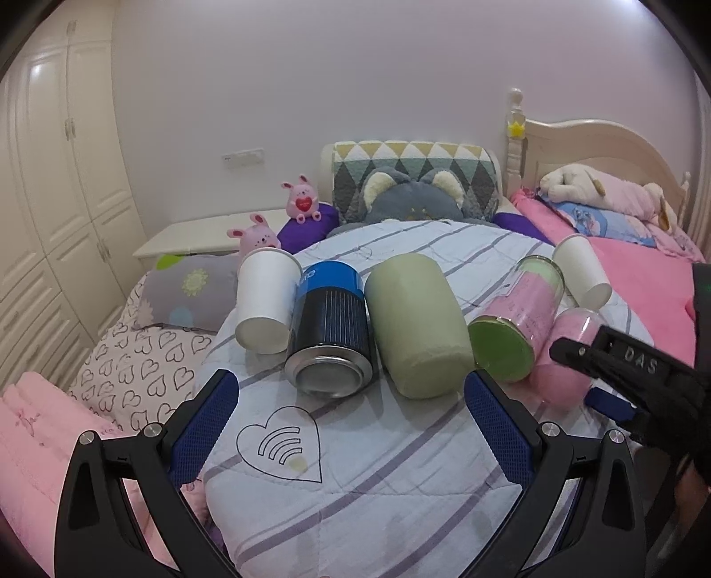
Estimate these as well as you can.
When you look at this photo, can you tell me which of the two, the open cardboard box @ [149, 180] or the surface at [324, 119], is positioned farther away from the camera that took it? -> The camera can't see the open cardboard box from here.
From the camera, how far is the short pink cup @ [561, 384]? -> Estimated at 0.148 metres.
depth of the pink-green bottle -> The depth is 0.172 metres.
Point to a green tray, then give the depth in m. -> This photo doesn't show any green tray.
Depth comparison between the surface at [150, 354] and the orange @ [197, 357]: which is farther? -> I'd need a view that shows the orange, and this one doesn't.
